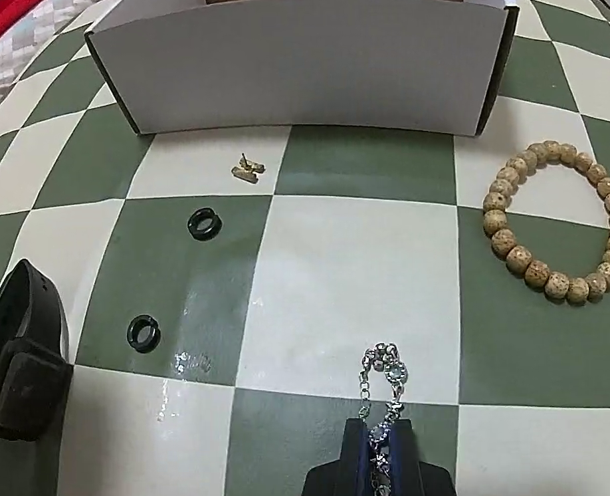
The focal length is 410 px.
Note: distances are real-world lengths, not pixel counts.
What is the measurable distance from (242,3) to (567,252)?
16.3 cm

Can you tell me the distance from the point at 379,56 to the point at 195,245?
0.106m

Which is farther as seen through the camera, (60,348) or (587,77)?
(587,77)

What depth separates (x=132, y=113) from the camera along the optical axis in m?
0.197

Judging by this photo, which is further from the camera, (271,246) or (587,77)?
(587,77)

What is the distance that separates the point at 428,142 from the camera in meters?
0.180

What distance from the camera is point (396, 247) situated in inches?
6.05

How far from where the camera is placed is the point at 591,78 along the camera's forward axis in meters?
0.203

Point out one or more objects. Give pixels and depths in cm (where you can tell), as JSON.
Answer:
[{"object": "wooden bead bracelet", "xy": [556, 223]}, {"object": "open white box", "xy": [313, 55], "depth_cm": 15.7}, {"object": "silver chain", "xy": [390, 369]}]

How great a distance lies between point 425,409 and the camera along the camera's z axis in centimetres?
12.2

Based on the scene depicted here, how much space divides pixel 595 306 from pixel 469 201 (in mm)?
68

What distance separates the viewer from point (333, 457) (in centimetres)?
11.8

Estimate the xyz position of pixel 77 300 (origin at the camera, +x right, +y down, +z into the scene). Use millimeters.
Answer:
(-104, 18, 165)

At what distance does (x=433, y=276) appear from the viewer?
14.6cm

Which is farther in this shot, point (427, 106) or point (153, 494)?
point (427, 106)

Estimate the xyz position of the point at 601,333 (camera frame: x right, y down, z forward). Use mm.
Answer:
(112, 28, 124)

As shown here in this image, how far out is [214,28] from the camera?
150mm

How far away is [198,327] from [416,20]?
0.459 feet
